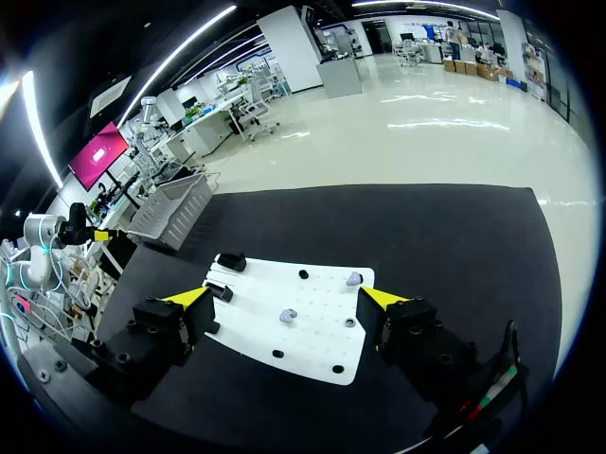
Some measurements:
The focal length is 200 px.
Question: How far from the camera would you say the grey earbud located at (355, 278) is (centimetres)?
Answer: Depth: 22.3 cm.

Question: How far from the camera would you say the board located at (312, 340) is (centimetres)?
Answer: Depth: 21.9 cm.

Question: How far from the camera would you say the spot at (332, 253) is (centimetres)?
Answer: Depth: 30.2 cm.

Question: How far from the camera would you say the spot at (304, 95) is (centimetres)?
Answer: Depth: 424.9 cm.

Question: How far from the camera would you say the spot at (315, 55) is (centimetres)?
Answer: Depth: 366.4 cm.

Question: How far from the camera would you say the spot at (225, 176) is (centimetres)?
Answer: Depth: 259.5 cm.

